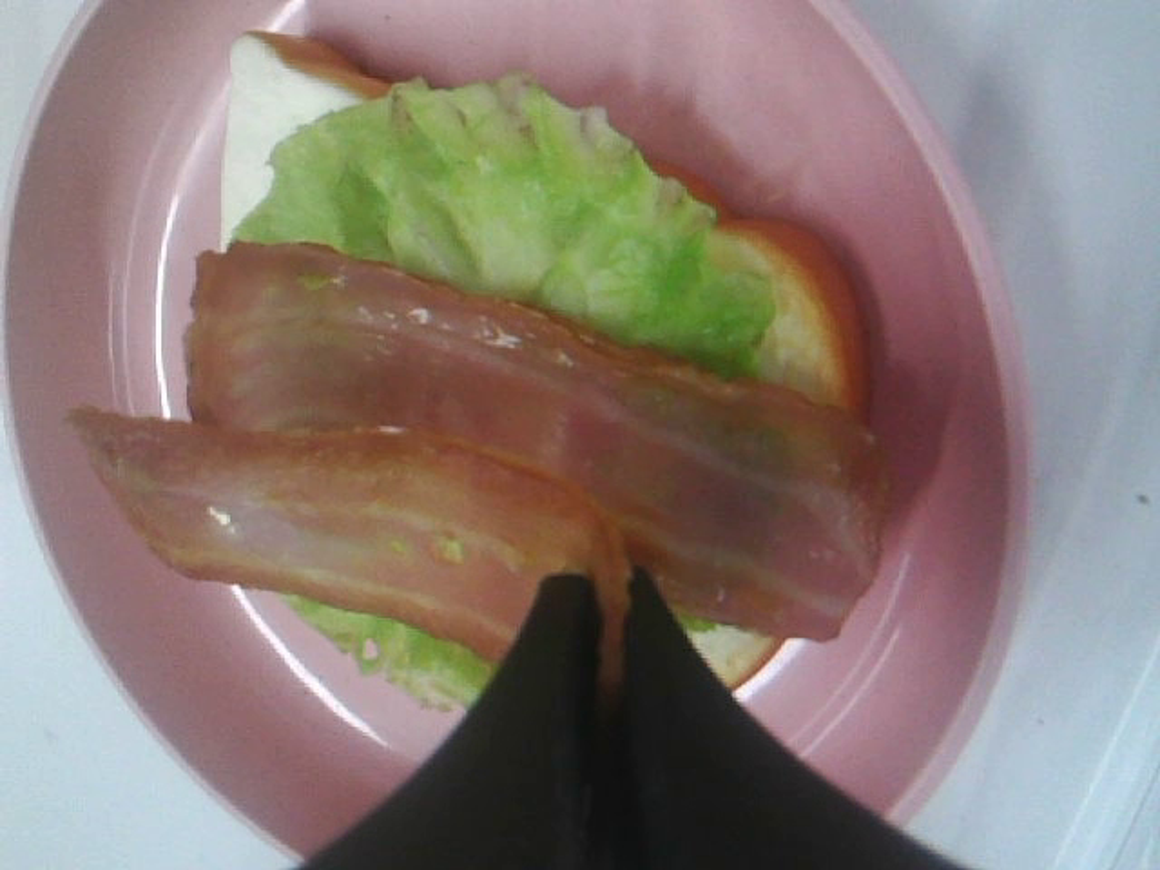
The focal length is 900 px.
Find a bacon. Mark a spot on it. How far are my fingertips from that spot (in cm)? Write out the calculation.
Where the fingertips would meet: pixel (582, 638), depth: about 12.0 cm
Bacon: pixel (744, 490), depth: about 13.8 cm
Forward = object depth - fingertip depth = 13.8 - 12.0 = 1.8 cm
Right of the fingertips: about 2.5 cm
Down from the fingertips: about -1.8 cm
Total distance = sqrt(forward^2 + right^2 + down^2) = sqrt(1.8^2 + 2.5^2 + (-1.8)^2) = 3.6 cm
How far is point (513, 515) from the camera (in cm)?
12.8
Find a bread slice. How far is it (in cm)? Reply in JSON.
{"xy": [292, 80], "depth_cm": 15.9}
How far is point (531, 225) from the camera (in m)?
0.142
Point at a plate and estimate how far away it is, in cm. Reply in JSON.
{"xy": [771, 98], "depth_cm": 14.2}
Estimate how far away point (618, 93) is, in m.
0.157
